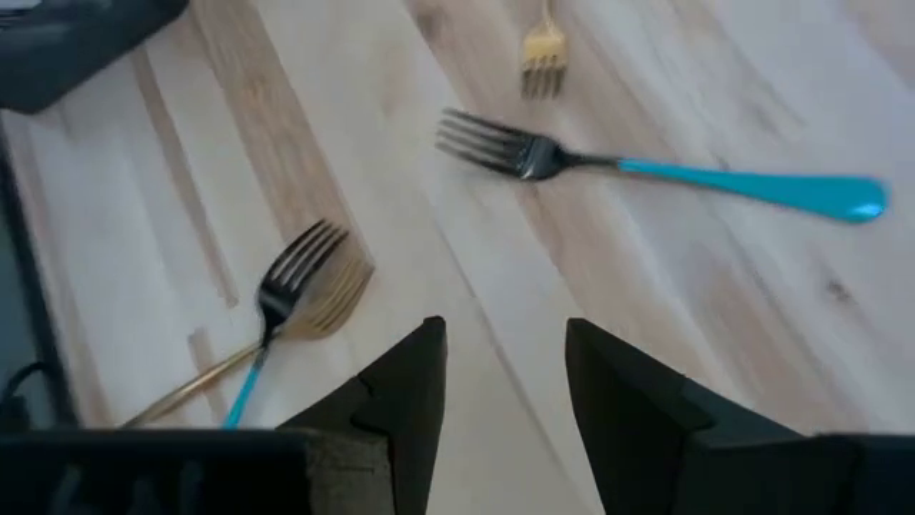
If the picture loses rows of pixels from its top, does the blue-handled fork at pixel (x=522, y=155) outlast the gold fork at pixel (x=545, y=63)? yes
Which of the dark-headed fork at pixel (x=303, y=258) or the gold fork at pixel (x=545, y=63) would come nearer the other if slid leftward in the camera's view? the gold fork
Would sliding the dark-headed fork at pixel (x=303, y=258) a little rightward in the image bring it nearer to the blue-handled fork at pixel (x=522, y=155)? yes
